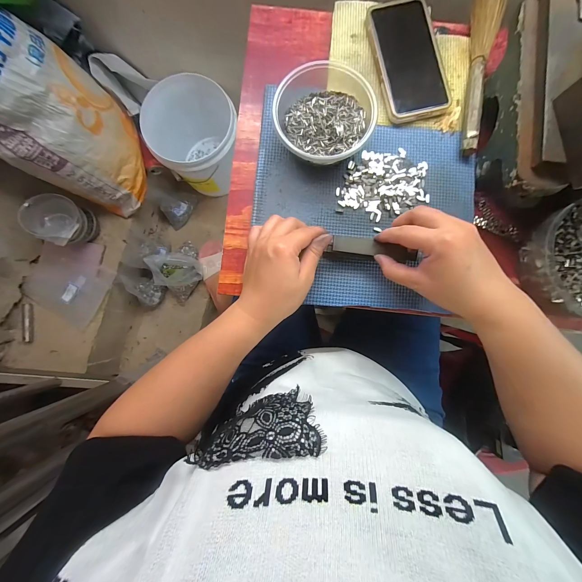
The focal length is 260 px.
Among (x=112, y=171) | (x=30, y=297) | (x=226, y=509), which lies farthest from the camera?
(x=30, y=297)

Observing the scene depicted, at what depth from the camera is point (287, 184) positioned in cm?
32.9

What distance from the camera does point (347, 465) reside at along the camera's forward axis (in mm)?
183

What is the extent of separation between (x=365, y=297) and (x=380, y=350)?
0.18 metres

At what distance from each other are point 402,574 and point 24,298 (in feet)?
3.80

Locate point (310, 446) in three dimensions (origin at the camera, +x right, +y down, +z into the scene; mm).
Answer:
(14, 114, 191)

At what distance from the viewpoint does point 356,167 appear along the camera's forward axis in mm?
325

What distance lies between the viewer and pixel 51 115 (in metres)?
0.58

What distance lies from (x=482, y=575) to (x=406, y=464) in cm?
5.8

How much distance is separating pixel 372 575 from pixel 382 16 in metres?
0.55

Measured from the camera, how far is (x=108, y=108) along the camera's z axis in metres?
0.68

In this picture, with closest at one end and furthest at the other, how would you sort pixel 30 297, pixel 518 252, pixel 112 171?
pixel 518 252, pixel 112 171, pixel 30 297

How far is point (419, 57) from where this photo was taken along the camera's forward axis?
330 mm

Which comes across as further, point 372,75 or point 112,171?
point 112,171

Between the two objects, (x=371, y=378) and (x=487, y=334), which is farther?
(x=371, y=378)

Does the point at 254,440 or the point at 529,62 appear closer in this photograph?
the point at 254,440

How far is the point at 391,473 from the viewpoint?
179 millimetres

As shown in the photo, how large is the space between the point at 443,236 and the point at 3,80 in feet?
2.75

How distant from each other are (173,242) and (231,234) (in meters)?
0.77

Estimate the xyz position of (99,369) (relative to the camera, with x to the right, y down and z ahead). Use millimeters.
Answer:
(-660, 270, 896)

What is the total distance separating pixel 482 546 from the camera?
14.9 cm

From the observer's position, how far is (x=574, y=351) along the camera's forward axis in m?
0.24

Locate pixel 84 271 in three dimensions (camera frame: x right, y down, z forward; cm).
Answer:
(-66.3, -6.2, 83.5)
